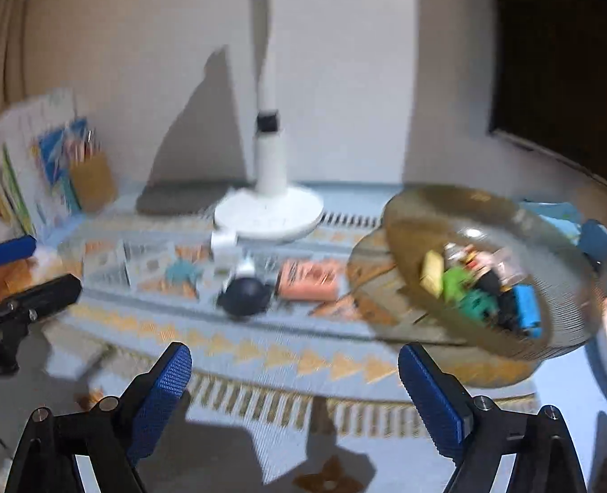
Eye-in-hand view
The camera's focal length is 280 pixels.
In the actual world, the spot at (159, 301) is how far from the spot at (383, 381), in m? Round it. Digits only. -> 0.23
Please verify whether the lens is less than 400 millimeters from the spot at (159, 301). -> yes
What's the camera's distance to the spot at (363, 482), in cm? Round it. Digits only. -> 12
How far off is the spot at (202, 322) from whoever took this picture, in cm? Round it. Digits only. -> 24
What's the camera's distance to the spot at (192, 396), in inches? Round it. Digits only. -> 7
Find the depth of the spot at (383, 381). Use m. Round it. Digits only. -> 0.19
